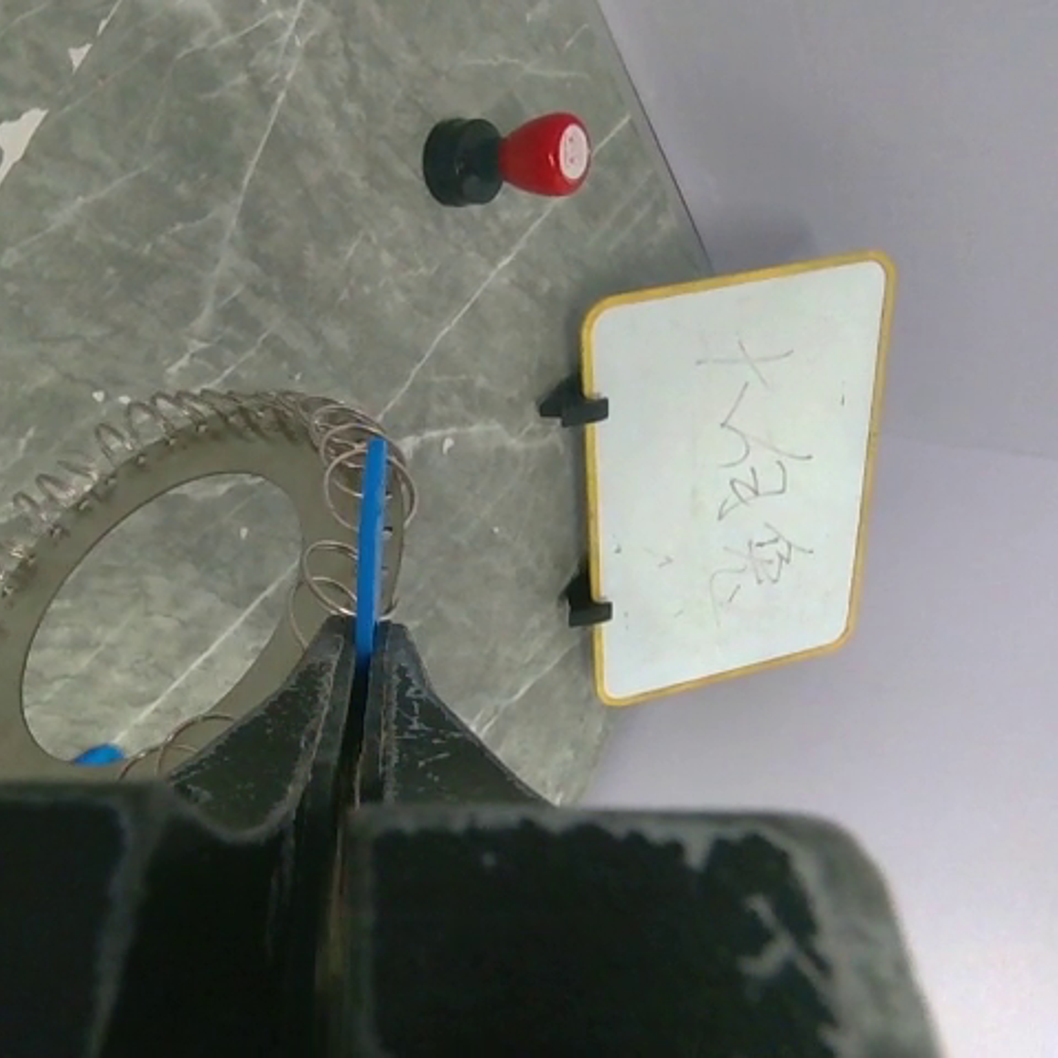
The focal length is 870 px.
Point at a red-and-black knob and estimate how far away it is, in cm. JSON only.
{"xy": [545, 155], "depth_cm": 38.1}
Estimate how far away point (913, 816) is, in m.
0.628
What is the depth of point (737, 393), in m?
0.552
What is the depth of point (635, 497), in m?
0.567
